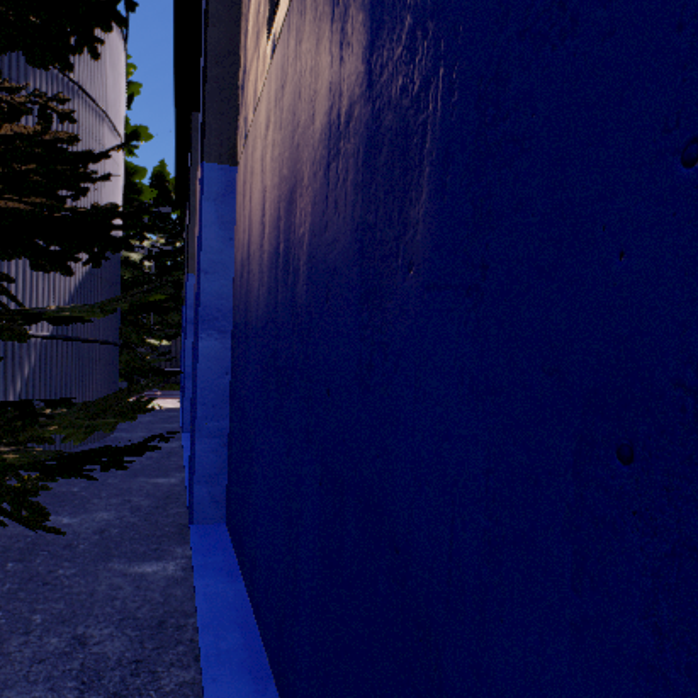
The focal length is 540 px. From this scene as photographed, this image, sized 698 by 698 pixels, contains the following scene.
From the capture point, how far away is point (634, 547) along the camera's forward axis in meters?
0.91

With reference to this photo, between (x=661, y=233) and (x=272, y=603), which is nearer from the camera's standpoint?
(x=661, y=233)

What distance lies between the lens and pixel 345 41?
277cm

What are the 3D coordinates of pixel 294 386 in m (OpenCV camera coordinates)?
(-0.36, 0.25, 3.53)

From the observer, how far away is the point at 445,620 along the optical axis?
1483mm

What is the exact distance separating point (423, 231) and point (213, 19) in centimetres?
750

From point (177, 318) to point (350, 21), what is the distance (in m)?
38.4

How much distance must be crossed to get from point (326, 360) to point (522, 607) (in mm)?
1788

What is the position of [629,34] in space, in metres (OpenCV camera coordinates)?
(0.49, -0.55, 1.02)

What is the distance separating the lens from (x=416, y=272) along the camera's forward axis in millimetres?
1812

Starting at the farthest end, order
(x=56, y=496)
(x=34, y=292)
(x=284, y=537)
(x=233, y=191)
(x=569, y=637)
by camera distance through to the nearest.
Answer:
(x=34, y=292) > (x=56, y=496) > (x=233, y=191) > (x=284, y=537) > (x=569, y=637)

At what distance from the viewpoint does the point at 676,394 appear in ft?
2.81

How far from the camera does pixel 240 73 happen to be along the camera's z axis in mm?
7796

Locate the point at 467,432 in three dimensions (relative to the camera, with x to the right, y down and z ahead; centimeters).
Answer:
(31, 23, 144)

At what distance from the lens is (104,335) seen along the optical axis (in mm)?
15364

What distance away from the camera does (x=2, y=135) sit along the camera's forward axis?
2774 mm

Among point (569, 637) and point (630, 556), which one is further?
point (569, 637)

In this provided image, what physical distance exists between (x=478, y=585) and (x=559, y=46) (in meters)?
1.24

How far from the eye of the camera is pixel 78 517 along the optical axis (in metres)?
7.69

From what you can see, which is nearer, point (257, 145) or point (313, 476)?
point (313, 476)

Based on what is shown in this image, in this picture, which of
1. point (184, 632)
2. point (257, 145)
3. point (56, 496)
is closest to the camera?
point (184, 632)

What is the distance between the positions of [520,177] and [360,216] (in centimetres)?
117

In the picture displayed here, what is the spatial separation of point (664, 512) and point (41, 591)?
597 centimetres
